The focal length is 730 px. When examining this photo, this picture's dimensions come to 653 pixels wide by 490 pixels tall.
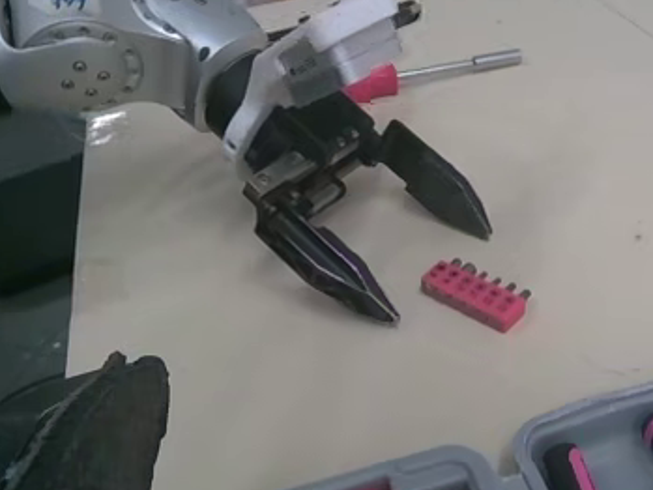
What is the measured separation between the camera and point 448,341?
0.308 m

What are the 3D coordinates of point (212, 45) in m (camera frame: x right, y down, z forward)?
(-0.053, -0.092, 0.355)

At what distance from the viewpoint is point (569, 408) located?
24.5 centimetres

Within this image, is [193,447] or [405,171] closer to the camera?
[193,447]

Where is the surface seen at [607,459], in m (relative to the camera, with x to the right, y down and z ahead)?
(0.095, 0.072, 0.237)

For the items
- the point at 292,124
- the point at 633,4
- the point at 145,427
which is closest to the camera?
the point at 145,427

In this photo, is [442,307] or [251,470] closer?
[251,470]

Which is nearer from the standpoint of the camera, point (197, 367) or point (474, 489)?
point (474, 489)

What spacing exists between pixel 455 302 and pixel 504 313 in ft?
0.076

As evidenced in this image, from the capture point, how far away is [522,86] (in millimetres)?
472

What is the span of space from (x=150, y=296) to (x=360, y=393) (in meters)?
0.128

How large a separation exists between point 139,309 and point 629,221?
241mm

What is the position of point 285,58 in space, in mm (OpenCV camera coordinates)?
(-17, -76, 311)

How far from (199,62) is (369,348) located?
157 millimetres

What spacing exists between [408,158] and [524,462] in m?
0.178

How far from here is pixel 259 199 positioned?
1.115ft

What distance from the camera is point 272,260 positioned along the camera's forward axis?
37.2cm

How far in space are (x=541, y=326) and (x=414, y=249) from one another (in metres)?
0.079

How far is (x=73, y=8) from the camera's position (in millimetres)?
345

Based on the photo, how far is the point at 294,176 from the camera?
1.121ft

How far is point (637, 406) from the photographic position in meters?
0.244

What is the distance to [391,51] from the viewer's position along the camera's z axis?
1.030 feet

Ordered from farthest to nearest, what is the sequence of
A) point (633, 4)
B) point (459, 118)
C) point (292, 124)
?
point (633, 4)
point (459, 118)
point (292, 124)
